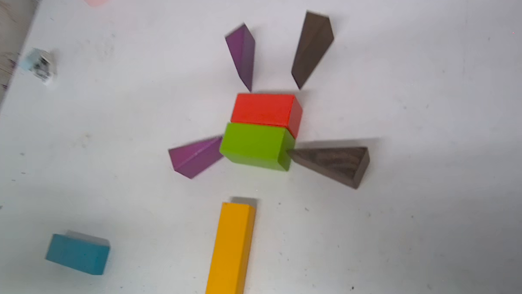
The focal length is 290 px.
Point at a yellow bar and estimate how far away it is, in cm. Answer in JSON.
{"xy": [229, 260], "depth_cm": 25.2}
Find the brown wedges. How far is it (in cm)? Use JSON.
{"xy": [312, 45], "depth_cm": 27.7}
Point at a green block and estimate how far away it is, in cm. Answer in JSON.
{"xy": [256, 147], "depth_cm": 25.9}
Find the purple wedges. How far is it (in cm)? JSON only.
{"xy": [243, 51], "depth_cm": 30.8}
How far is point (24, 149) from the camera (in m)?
0.483
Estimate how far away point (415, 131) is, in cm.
23.4
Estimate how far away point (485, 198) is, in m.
0.201
